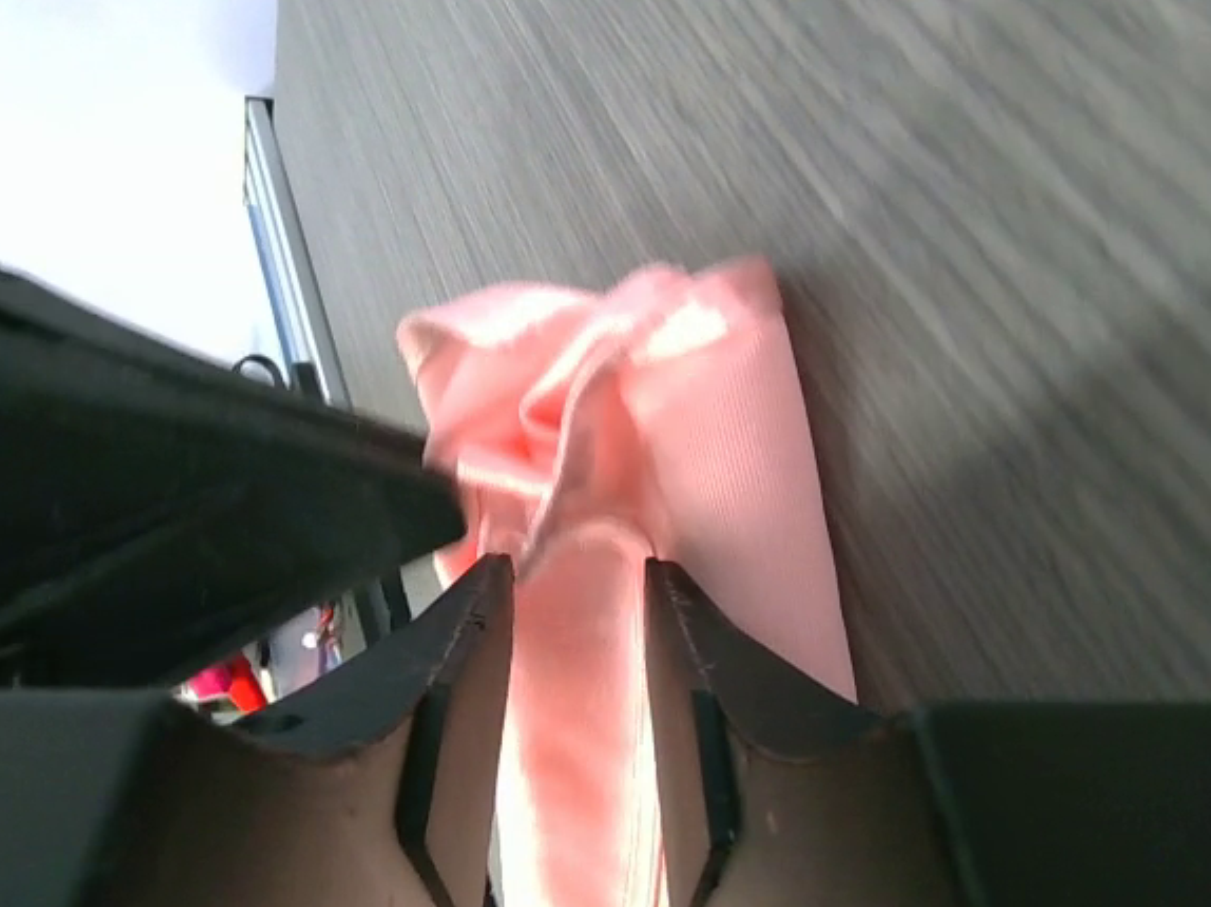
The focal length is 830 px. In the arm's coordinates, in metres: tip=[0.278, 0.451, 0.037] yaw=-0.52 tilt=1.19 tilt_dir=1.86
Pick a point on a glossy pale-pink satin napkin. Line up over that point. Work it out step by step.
Glossy pale-pink satin napkin: pixel (621, 427)
Going straight down, the gripper lands at: (574, 573)
Gap right in the picture ≈ 0.016 m
Gap up in the picture ≈ 0.028 m
Picture right, in the arm's axes = (cos(yaw), sin(yaw)) = (cos(-0.52), sin(-0.52)) = (0.868, -0.497)
Picture up, in the arm's axes = (-sin(yaw), cos(yaw)) = (0.497, 0.868)
Move = gap right · picture right + gap up · picture up = 0.016 · (0.868, -0.497) + 0.028 · (0.497, 0.868) = (0.028, 0.016) m
Target = tip + move = (0.278, 0.451) + (0.028, 0.016) = (0.306, 0.467) m
Distance to move = √(0.028² + 0.016²) = 0.032 m
Already lined up (within 0.02 m)? 0.032 ≥ 0.02, so no
